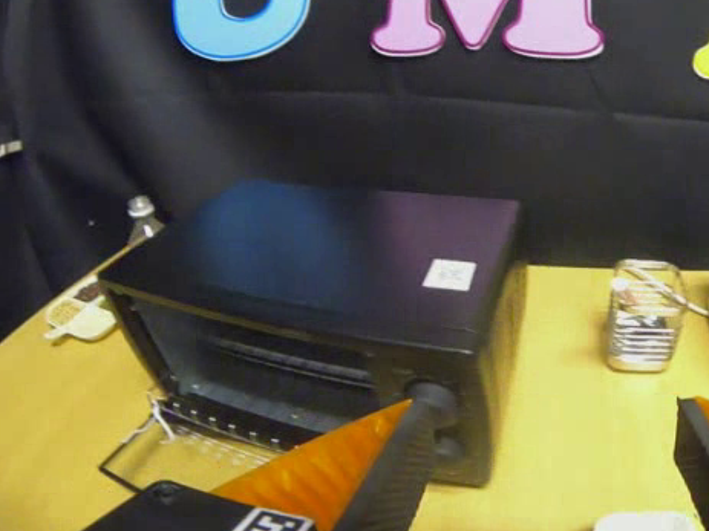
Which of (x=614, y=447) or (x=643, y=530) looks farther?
(x=614, y=447)

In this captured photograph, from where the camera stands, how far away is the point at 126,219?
1003 millimetres

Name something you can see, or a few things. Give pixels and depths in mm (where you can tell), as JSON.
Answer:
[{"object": "black toaster oven", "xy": [325, 309], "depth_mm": 328}, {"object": "wooden table", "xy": [539, 462], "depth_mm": 381}, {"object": "clear glass jar", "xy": [643, 314]}]

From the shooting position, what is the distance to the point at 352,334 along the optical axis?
30.0 cm

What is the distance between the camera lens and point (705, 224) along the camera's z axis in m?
0.706

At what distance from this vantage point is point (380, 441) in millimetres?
129

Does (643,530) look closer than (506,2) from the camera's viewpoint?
Yes

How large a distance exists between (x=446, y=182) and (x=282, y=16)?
434 mm

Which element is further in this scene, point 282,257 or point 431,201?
point 431,201

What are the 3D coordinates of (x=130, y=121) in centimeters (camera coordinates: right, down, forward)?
(-47.3, -28.9, 89.6)

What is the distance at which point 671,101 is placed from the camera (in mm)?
623

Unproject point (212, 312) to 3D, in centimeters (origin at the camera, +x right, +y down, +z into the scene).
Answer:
(-10.3, 3.9, 34.5)

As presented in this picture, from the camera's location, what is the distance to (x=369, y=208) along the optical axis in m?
0.470

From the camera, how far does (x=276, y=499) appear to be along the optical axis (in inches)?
4.01

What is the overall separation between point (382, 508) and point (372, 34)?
778 mm

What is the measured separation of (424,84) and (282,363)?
1.726 feet

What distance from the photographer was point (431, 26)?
0.688 metres

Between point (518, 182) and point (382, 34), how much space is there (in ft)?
1.173
